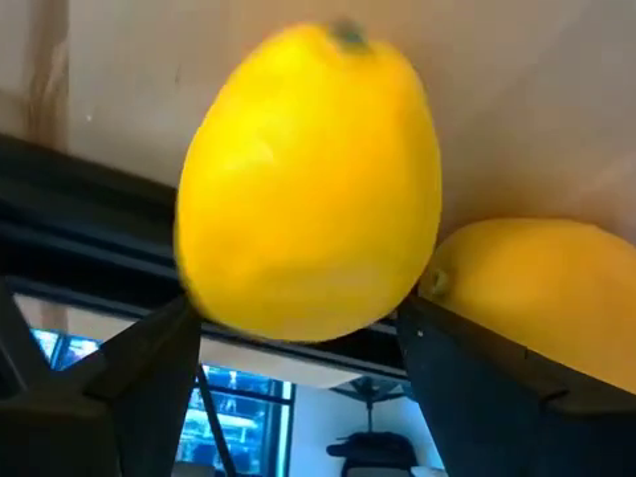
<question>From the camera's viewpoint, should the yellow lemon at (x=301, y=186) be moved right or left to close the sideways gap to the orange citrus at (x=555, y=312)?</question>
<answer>right</answer>
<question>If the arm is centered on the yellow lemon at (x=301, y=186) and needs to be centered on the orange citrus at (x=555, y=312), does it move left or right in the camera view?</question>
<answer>right</answer>
